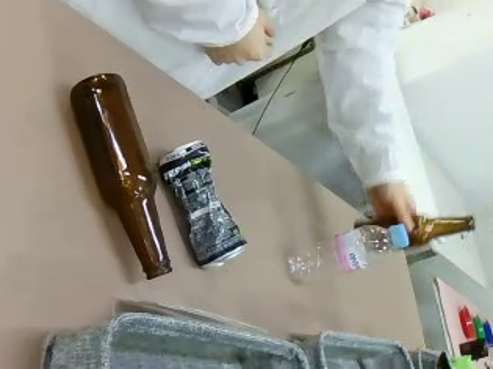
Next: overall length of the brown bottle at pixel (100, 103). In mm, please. 192
